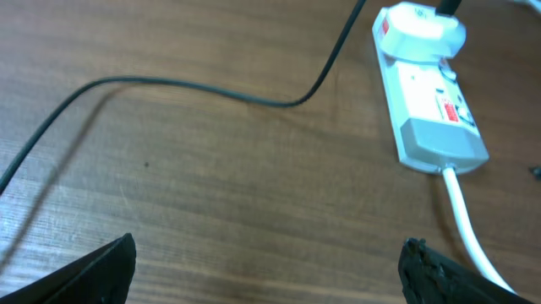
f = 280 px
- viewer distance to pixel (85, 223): 15.5 centimeters
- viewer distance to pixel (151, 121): 20.3 centimeters
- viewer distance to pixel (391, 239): 17.5 centimeters
